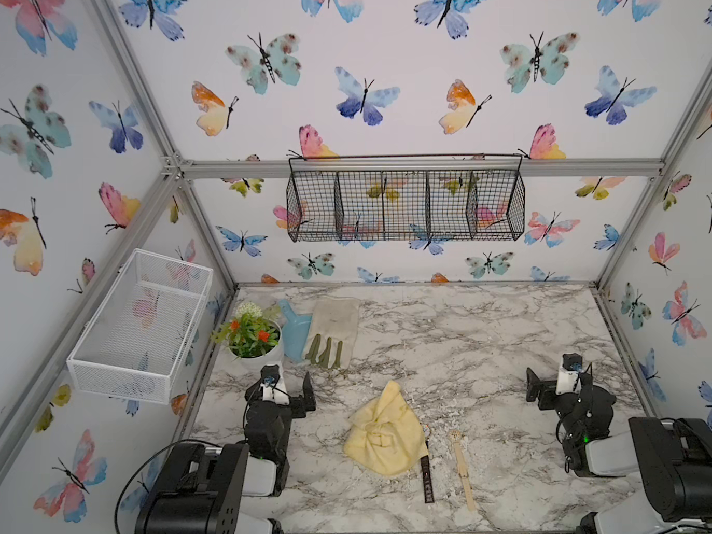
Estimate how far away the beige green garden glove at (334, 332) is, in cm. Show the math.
Actual size ≈ 11.9 cm
Edges: (312, 330), (355, 335)
Size in pixels = sqrt((355 - 312)^2 + (335 - 330)^2) = 43 px
Focal length ≈ 390 px
Distance = focal length * actual size / size in pixels = 390 * 11.9 / 43 = 107.9 cm
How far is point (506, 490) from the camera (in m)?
0.845
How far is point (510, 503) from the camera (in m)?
0.831
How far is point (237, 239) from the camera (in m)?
1.139
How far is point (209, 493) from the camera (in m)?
0.456
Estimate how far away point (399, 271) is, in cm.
124.2
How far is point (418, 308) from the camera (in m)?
1.175
